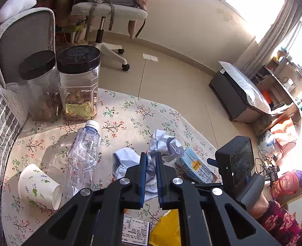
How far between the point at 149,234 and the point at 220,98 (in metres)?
1.423

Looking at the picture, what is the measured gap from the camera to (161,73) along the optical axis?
3.589 ft

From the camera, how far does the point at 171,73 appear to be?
1.160 meters

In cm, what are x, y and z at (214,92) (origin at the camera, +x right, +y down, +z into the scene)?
(70.8, -34.5, 128.4)

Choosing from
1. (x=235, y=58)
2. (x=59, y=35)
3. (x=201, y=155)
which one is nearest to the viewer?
(x=201, y=155)

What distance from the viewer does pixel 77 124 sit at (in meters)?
0.276

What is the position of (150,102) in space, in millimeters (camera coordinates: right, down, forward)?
(-2, -65, 404)

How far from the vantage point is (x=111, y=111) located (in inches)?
13.12

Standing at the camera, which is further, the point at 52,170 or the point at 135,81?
the point at 135,81

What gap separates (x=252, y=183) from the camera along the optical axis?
0.148m

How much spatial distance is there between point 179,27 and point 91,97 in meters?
1.510

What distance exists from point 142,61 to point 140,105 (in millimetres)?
933

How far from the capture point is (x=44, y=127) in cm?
23.2

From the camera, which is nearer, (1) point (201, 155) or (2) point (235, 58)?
(1) point (201, 155)

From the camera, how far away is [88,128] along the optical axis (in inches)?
9.24

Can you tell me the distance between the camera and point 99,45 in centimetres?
79.0

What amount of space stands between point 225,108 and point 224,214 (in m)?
1.361
